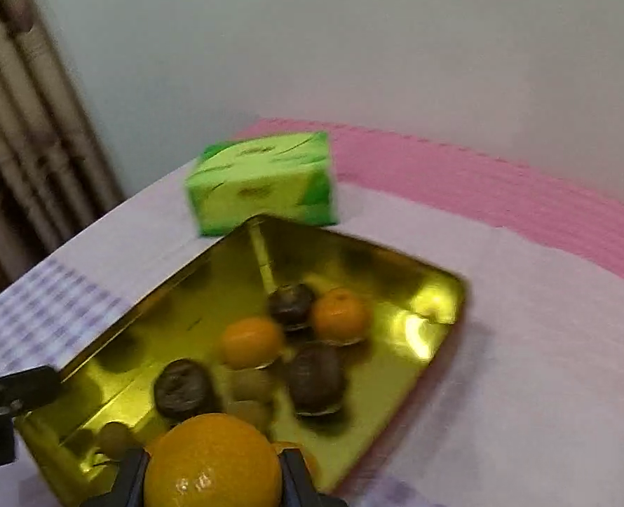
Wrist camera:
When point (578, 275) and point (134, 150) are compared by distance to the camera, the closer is point (578, 275).
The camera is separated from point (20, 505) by 187 mm.
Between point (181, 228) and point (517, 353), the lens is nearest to point (517, 353).
